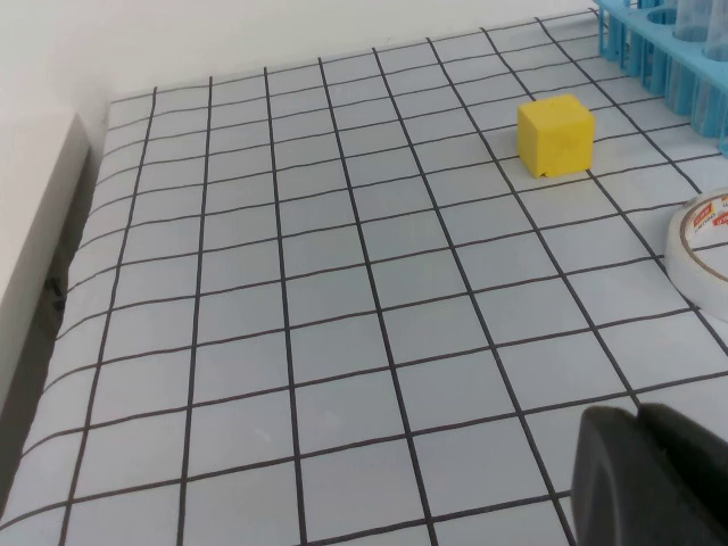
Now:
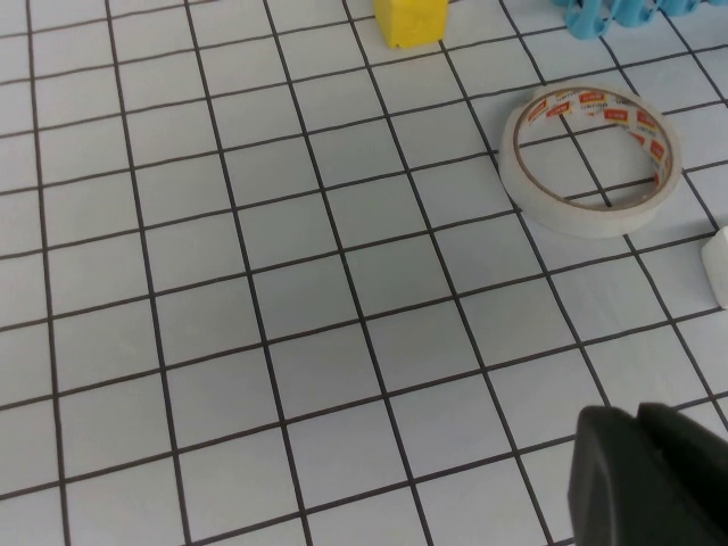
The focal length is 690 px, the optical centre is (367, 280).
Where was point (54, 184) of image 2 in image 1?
[210, 293]
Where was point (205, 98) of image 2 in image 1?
[355, 223]
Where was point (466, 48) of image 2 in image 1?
[616, 174]
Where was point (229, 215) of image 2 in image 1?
[373, 316]
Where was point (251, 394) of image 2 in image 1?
[393, 487]
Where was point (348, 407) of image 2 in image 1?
[508, 507]
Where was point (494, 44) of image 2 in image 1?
[645, 170]
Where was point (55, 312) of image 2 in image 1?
[195, 401]
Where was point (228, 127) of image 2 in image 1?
[375, 245]
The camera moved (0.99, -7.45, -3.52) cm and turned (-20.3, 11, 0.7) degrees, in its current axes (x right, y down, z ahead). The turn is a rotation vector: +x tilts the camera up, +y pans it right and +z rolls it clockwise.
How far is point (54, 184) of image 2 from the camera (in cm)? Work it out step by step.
Same point in image 1: (210, 293)
Lens distortion: small
Without the rotation = (210, 293) rotated by (20.3, -11, -0.7) degrees = (45, 34)
Parallax in y = 34 - 184 = -150 px
Pixels from centre = 34 - 280 = -246 px
Depth = (focal length * move down - pixels from centre * move ahead) / parallax = (690 * (-7.45) - (-246) * (-3.52)) / (-150) = (-5140.5 - 865.92) / (-150) = -6006.42 / (-150) = 40.0 cm
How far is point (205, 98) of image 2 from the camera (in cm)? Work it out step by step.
Same point in image 1: (355, 223)
Lens distortion: small
Without the rotation = (355, 223) rotated by (20.3, -11, -0.7) degrees = (208, -47)
Parallax in y = -47 - 98 = -145 px
Pixels from centre = -47 - 280 = -327 px
Depth = (focal length * move down - pixels from centre * move ahead) / parallax = (690 * (-7.45) - (-327) * (-3.52)) / (-145) = (-5140.5 - 1151.04) / (-145) = -6291.54 / (-145) = 43.4 cm
